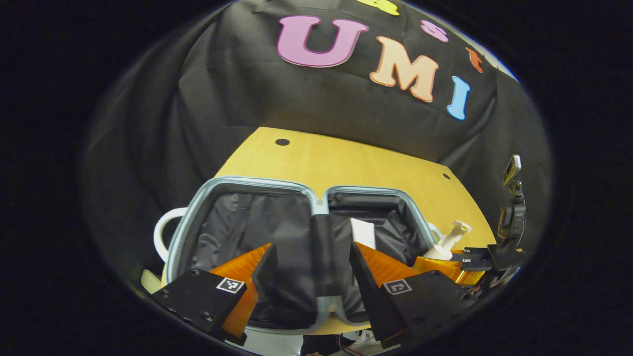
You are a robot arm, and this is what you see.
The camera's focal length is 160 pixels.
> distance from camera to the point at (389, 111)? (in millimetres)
552
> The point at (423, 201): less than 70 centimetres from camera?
Yes.
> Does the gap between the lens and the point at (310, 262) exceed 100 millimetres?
Yes.
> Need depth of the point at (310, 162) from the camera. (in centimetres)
49.5
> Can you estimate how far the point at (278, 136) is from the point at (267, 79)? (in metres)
0.274
